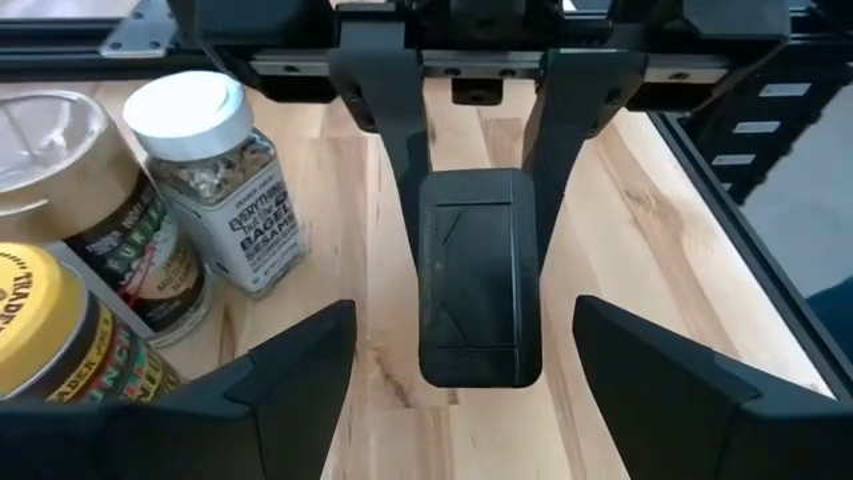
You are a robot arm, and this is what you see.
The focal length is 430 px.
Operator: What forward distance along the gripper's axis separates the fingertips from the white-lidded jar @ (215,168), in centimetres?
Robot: Projected onto the approach axis, the distance from the fingertips to the white-lidded jar @ (215,168) comes to 7.4 centimetres.
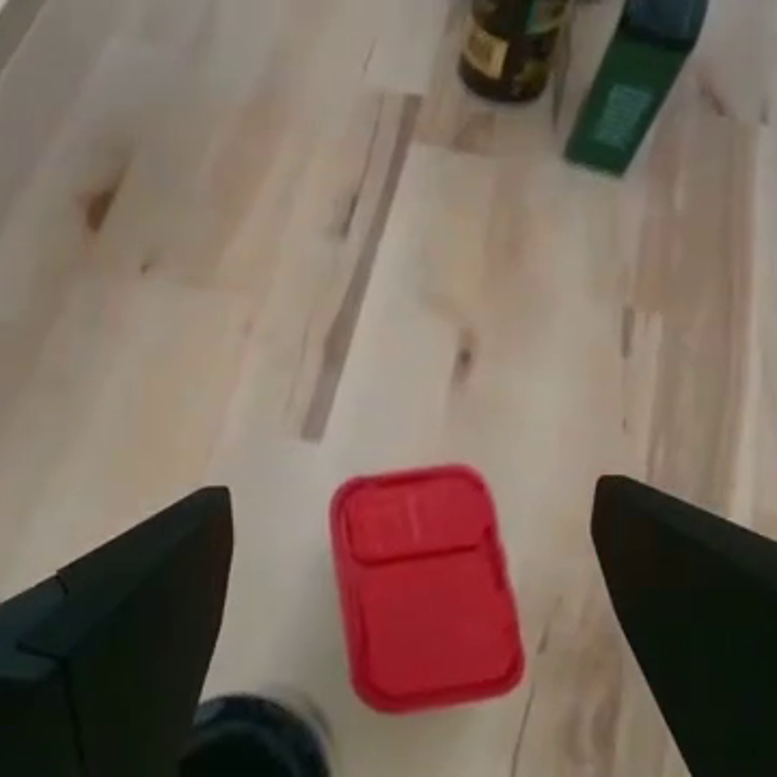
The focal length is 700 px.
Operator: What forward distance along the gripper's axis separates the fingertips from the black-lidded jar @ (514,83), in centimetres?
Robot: Projected onto the approach axis, the distance from the fingertips to the black-lidded jar @ (514,83) comes to 28.4 centimetres.
